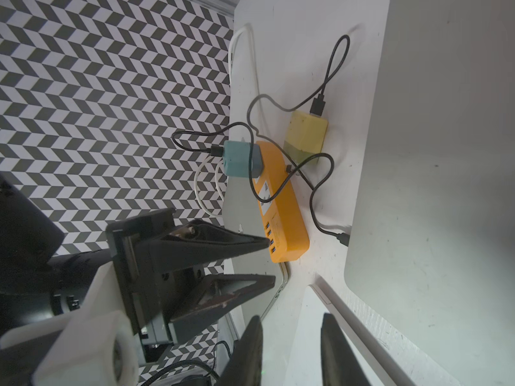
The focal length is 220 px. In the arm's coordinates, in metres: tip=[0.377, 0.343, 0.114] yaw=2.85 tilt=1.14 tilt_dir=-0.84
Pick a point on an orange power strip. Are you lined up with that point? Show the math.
Orange power strip: at (281, 213)
Going straight down, the gripper lands at: (397, 286)
Offset right in the picture: about -0.130 m
Offset up in the picture: about 0.039 m
Picture right, in the arm's axes = (cos(yaw), sin(yaw)) = (cos(2.85), sin(2.85)) = (-0.958, 0.287)
Picture up, in the arm's axes = (-sin(yaw), cos(yaw)) = (-0.287, -0.958)
Move = offset right * picture right + offset up * picture up = -0.130 * (-0.958, 0.287) + 0.039 * (-0.287, -0.958) = (0.113, -0.075) m
Target = tip + move = (0.377, 0.343) + (0.113, -0.075) = (0.490, 0.268) m
Distance to move = sqrt(0.113^2 + (-0.075)^2) = 0.136 m
Lined up (within 0.02 m)? 0.136 >= 0.02, so no
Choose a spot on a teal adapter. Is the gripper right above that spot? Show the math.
Teal adapter: at (239, 160)
Going straight down, the gripper lands at: (397, 286)
Offset right in the picture: about -0.172 m
Offset up in the picture: about 0.100 m
Picture right, in the arm's axes = (cos(yaw), sin(yaw)) = (cos(2.85), sin(2.85)) = (-0.958, 0.287)
Picture up, in the arm's axes = (-sin(yaw), cos(yaw)) = (-0.287, -0.958)
Move = offset right * picture right + offset up * picture up = -0.172 * (-0.958, 0.287) + 0.100 * (-0.287, -0.958) = (0.136, -0.145) m
Target = tip + move = (0.377, 0.343) + (0.136, -0.145) = (0.513, 0.198) m
Distance to move = sqrt(0.136^2 + (-0.145)^2) = 0.199 m
Lined up (within 0.02 m)? 0.199 >= 0.02, so no
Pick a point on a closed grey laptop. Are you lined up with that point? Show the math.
Closed grey laptop: at (456, 150)
Going straight down, the gripper lands at: (397, 286)
Offset right in the picture: about 0.034 m
Offset up in the picture: about 0.075 m
Picture right, in the arm's axes = (cos(yaw), sin(yaw)) = (cos(2.85), sin(2.85)) = (-0.958, 0.287)
Picture up, in the arm's axes = (-sin(yaw), cos(yaw)) = (-0.287, -0.958)
Move = offset right * picture right + offset up * picture up = 0.034 * (-0.958, 0.287) + 0.075 * (-0.287, -0.958) = (-0.054, -0.062) m
Target = tip + move = (0.377, 0.343) + (-0.054, -0.062) = (0.323, 0.281) m
Distance to move = sqrt((-0.054)^2 + (-0.062)^2) = 0.082 m
Lined up (within 0.02 m)? 0.082 >= 0.02, so no
